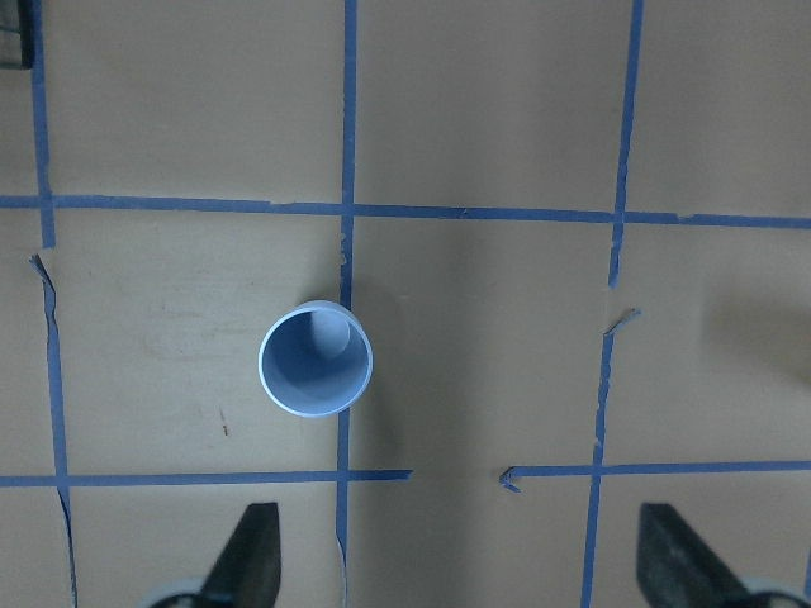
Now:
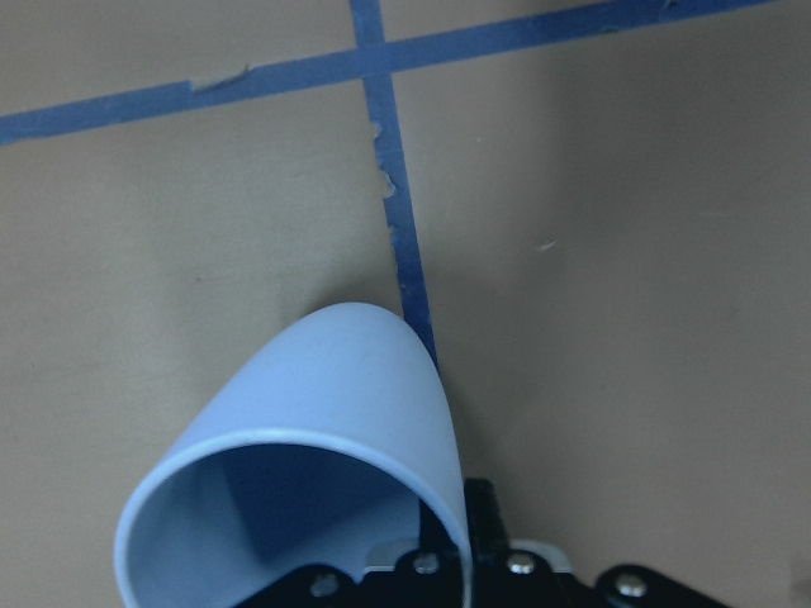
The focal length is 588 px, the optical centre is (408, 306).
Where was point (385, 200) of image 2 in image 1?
[341, 265]
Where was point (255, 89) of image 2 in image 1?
[296, 210]
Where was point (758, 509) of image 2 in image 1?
[479, 429]
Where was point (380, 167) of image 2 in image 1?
[342, 252]
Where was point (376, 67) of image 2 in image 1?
[348, 212]
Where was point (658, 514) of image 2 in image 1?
[435, 425]
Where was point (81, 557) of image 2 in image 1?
[157, 407]
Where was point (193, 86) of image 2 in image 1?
[270, 203]
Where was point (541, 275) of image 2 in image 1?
[400, 308]
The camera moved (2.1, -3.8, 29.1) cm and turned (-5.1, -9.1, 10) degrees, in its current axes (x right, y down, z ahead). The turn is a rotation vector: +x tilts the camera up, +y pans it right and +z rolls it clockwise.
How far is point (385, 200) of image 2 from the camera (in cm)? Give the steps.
In image 1: (341, 265)
Lens distortion: small
Without the rotation = (341, 265) rotated by (5.1, 9.1, -10) degrees = (423, 217)
Disparity in x = 423 - 385 = 38 px
Pixels from centre = 423 - 408 = 15 px
Depth = (focal length · move right - pixels from centre · move ahead) / disparity = (588 · 2.1 - 15 · 29.1) / 38 = (1234.8 - 436.5) / 38 = 798.3 / 38 = 21.0 cm
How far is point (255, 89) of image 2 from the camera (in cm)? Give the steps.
In image 1: (296, 210)
Lens distortion: small
Without the rotation = (296, 210) rotated by (5.1, 9.1, -10) degrees = (370, 171)
Disparity in x = 370 - 255 = 115 px
Pixels from centre = 370 - 408 = -38 px
Depth = (focal length · move right - pixels from centre · move ahead) / disparity = (588 · 2.1 - (-38) · 29.1) / 115 = (1234.8 - (-1105.8)) / 115 = 2340.6 / 115 = 20.4 cm
